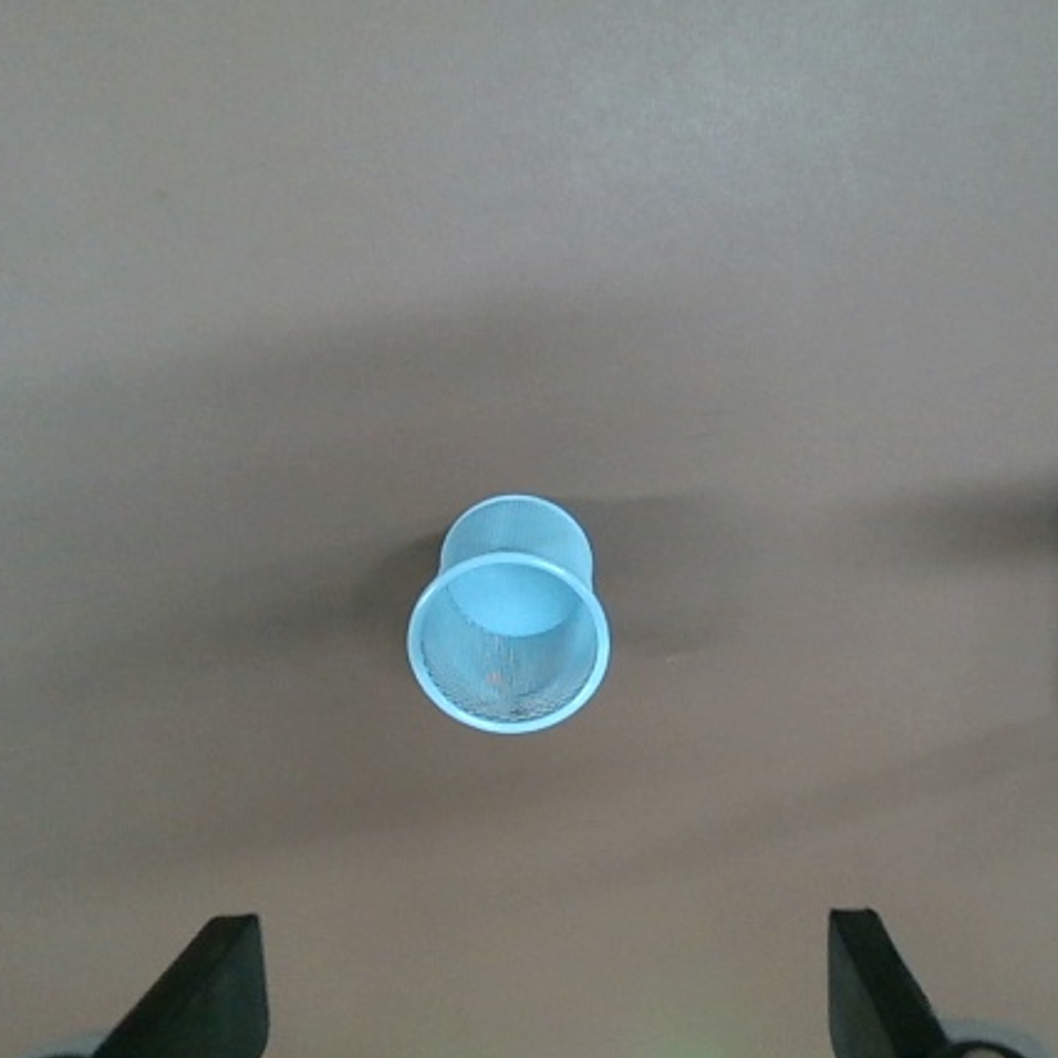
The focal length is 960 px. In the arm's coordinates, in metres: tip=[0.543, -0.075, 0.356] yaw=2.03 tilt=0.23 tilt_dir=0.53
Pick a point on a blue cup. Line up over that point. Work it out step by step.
Blue cup: at (509, 623)
Spot straight below the gripper: (571, 459)
Error right in the picture ~ -0.036 m
Error up in the picture ~ -0.089 m
Picture right, in the arm's axes = (cos(yaw), sin(yaw)) = (cos(2.03), sin(2.03)) = (-0.443, 0.896)
Picture up, in the arm's axes = (-sin(yaw), cos(yaw)) = (-0.896, -0.443)
Move = error right * picture right + error up * picture up = -0.036 * (-0.443, 0.896) + (-0.089) * (-0.896, -0.443) = (0.096, 0.007) m
New position = tip + move = (0.543, -0.075) + (0.096, 0.007) = (0.639, -0.068) m
Distance to move = sqrt(0.096**2 + 0.007**2) = 0.096 m
Already lined up (within 0.02 m)? 0.096 >= 0.02, so no
